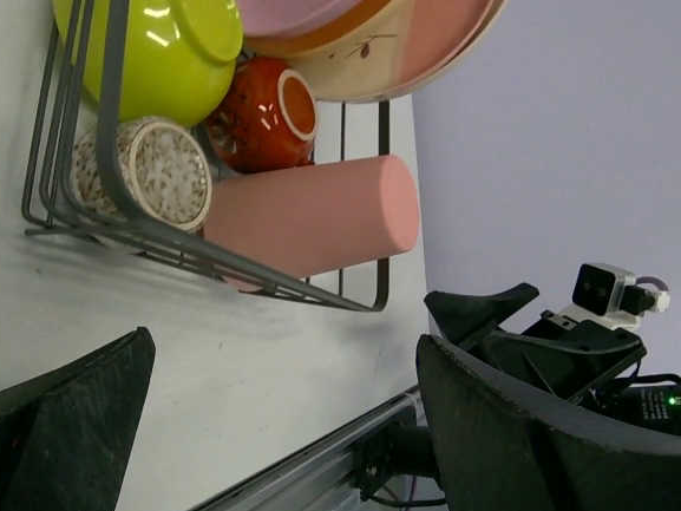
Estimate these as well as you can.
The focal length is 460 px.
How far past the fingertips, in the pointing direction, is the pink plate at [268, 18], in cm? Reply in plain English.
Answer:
Projected onto the approach axis, the distance from the fingertips to the pink plate at [268, 18] comes to 25.1 centimeters.
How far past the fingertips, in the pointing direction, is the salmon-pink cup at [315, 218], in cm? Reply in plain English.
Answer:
Projected onto the approach axis, the distance from the fingertips to the salmon-pink cup at [315, 218] comes to 12.2 centimeters.
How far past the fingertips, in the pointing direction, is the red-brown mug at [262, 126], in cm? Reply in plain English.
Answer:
Projected onto the approach axis, the distance from the fingertips to the red-brown mug at [262, 126] comes to 19.6 centimeters.
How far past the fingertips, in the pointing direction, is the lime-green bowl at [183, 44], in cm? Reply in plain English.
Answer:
Projected onto the approach axis, the distance from the fingertips to the lime-green bowl at [183, 44] comes to 16.8 centimeters.
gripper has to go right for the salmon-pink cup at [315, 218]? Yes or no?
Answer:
Yes
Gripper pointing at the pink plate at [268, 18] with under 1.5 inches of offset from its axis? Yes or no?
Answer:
Yes
